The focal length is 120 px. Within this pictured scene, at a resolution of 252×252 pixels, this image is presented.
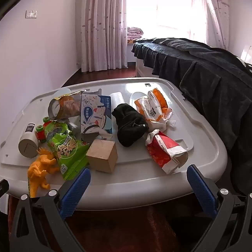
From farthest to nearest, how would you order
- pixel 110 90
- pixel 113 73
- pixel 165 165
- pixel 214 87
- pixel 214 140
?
1. pixel 113 73
2. pixel 110 90
3. pixel 214 87
4. pixel 214 140
5. pixel 165 165

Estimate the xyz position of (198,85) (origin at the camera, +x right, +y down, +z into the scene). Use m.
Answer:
(0.223, -0.134, 0.308)

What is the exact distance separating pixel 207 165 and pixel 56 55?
1575 mm

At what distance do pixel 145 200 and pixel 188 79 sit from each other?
0.37 m

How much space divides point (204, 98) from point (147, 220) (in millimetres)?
335

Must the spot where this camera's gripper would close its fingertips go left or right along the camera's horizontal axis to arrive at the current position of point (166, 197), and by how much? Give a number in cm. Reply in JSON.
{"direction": "right", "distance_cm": 4.1}

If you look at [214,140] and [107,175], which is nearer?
[107,175]

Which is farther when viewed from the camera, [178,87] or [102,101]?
[178,87]

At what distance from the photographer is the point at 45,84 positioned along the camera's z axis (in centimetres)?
90.7

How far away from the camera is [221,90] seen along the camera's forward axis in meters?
0.21

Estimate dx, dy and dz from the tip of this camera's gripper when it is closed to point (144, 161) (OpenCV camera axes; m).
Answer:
(0.015, 0.013, 0.064)

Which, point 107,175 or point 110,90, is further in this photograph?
point 110,90

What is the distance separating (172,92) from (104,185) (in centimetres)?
34.5

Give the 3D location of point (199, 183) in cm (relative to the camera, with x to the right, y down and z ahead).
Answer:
(5.6, 4.4, 7.1)

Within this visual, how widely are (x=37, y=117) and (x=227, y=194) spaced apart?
460 mm

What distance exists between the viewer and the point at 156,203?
145 millimetres

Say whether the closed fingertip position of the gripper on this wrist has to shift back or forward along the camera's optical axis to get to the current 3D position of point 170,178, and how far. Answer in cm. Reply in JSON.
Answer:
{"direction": "forward", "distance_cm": 3.0}

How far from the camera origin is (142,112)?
0.25m

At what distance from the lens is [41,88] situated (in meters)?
0.83

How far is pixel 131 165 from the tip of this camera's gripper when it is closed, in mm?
63

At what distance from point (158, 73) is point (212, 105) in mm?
438

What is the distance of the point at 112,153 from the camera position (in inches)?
6.57

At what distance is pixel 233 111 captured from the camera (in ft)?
0.61

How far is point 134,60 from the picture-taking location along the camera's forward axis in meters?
2.02

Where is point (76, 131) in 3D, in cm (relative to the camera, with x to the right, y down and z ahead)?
(-9.7, 1.0, 22.1)

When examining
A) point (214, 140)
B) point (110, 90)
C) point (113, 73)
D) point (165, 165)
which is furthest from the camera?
point (113, 73)

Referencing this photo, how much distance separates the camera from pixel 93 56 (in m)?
1.74
